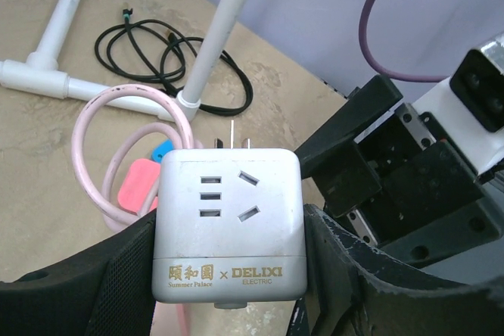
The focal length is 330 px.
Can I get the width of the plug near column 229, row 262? 5.3 cm.
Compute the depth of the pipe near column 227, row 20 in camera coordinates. 35.1 cm.
